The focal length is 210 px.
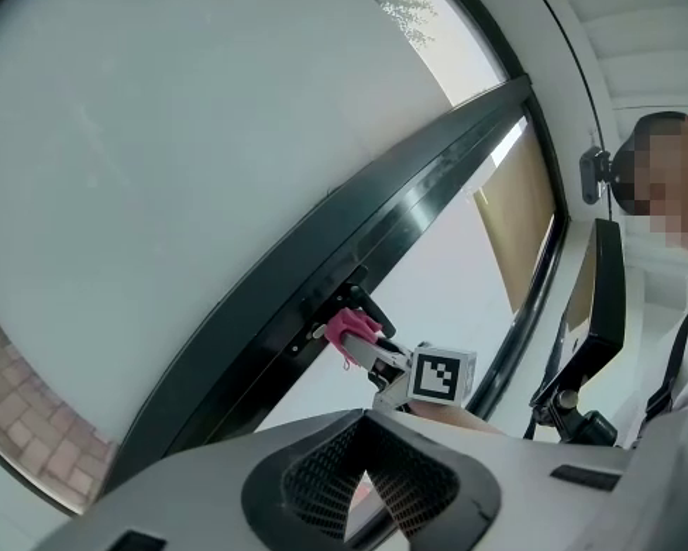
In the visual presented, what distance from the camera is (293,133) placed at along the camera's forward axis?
34.5cm

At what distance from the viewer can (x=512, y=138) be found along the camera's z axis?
27.15 inches

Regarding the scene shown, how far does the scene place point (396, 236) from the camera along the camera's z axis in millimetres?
392

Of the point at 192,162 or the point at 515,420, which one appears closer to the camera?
the point at 192,162

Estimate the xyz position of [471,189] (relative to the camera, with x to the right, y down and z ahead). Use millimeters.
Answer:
(394, -282, 585)

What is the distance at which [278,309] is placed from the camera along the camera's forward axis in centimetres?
29.0

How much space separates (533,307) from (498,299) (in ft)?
1.090

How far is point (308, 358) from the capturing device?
352 millimetres

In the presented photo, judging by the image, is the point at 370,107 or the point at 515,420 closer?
the point at 370,107

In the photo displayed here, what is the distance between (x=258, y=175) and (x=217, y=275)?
170mm

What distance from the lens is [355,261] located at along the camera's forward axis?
1.145ft

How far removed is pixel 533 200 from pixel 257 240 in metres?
1.217

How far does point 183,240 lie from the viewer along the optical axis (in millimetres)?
290

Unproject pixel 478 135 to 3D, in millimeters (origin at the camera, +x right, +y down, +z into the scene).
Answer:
(356, -397, 468)

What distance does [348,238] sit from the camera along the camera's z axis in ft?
1.094

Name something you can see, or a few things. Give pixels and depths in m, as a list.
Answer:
- cloth (348, 326): 0.329 m

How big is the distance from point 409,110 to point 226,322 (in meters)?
0.579

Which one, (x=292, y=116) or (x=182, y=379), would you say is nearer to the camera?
(x=182, y=379)
